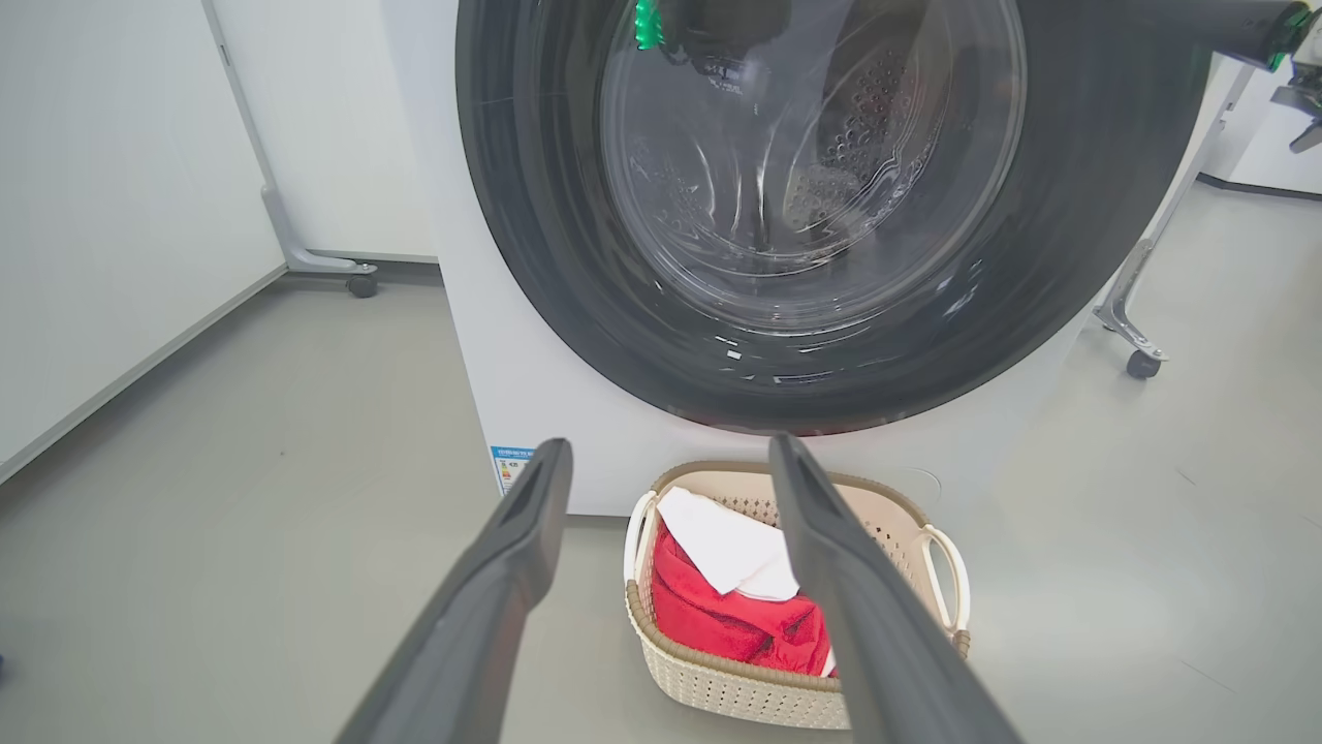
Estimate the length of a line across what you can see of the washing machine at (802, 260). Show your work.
True span ~ 50.1 cm
Endpoints: (439, 260), (1122, 260)
Span in the image = 1122 - 439 = 683 px
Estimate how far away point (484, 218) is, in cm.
38.3
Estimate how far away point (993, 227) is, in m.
0.359
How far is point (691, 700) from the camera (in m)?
0.415
